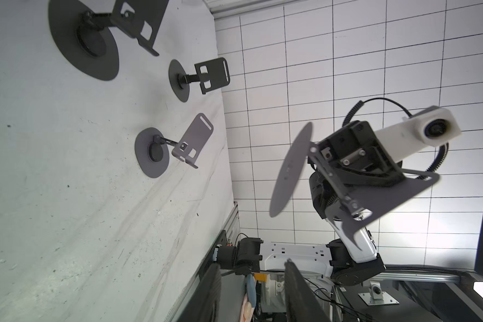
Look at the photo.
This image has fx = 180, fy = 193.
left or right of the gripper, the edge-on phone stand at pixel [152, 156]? left
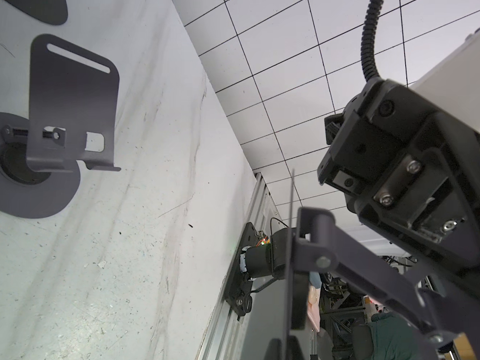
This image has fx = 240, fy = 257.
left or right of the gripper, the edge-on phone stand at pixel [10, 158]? left
